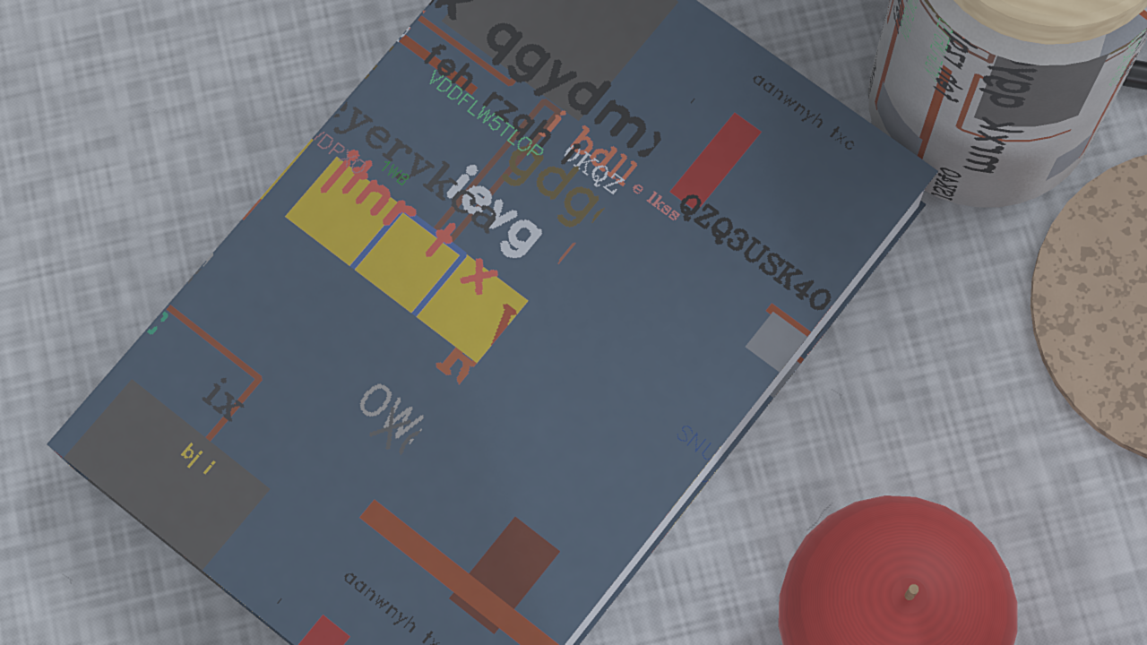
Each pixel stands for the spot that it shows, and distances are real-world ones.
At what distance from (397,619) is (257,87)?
0.181 meters

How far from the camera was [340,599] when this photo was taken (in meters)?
0.638

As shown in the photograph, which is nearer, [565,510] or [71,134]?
[565,510]

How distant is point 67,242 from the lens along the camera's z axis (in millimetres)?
702

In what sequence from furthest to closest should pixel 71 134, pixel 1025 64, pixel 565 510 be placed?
pixel 71 134 → pixel 565 510 → pixel 1025 64

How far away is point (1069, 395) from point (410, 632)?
0.675ft

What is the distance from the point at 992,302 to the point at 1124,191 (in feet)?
0.174

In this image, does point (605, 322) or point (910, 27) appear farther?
point (605, 322)

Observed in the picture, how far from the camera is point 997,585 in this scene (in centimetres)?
61.4

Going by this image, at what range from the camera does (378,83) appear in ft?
2.235

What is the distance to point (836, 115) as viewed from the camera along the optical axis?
2.213 ft

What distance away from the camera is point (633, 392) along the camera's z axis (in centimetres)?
65.2

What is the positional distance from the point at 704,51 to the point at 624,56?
0.079ft

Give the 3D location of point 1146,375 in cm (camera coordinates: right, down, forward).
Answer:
(16.9, 1.6, 67.7)

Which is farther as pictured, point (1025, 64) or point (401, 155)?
point (401, 155)

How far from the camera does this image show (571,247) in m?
0.665

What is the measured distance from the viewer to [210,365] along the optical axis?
65.8 cm

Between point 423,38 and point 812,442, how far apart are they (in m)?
0.167

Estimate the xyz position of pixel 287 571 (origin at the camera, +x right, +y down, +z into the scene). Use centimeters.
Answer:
(-8.0, 6.9, 64.1)

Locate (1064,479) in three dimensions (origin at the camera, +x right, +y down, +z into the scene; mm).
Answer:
(144, 46, 673)

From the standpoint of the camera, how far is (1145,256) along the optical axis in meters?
0.687

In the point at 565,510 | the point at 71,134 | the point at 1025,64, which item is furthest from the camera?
the point at 71,134

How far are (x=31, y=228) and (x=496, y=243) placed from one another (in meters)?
0.149
